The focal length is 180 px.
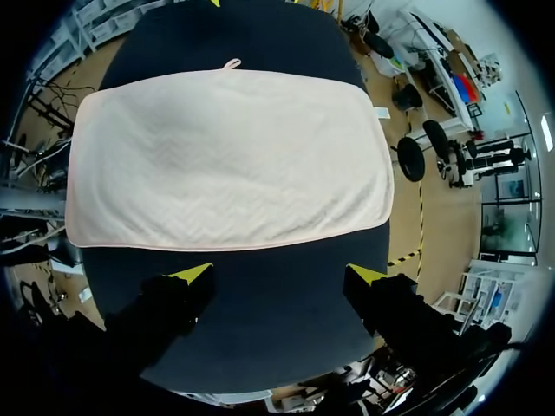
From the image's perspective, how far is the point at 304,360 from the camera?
30.7 cm

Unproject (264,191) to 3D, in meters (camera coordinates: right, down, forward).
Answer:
(-0.028, -0.022, 0.294)

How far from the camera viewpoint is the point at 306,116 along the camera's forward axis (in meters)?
0.319

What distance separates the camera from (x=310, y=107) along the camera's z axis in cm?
32.2

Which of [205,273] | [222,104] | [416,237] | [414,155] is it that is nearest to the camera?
[205,273]

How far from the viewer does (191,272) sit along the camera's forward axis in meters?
0.090

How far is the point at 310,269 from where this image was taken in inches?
12.37

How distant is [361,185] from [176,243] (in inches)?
14.12

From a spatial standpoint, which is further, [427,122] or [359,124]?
[427,122]

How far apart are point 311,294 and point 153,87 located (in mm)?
515

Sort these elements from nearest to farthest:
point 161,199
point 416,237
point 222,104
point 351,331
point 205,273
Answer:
point 205,273 → point 161,199 → point 222,104 → point 351,331 → point 416,237

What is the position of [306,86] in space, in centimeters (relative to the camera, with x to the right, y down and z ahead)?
(5.2, -24.8, 32.2)

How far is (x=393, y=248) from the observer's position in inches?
52.67

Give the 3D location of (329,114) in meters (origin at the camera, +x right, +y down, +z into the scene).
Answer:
(0.097, -0.184, 0.333)

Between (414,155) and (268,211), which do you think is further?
(414,155)

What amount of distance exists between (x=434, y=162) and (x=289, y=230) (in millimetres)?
2374

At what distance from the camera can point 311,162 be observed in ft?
1.043

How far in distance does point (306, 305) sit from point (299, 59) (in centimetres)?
53.4

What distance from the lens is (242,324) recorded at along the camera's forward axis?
278mm

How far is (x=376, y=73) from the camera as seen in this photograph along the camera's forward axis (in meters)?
1.445

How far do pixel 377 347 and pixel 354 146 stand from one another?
213.3 cm

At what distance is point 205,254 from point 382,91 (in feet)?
6.897

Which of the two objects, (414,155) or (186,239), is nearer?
(186,239)
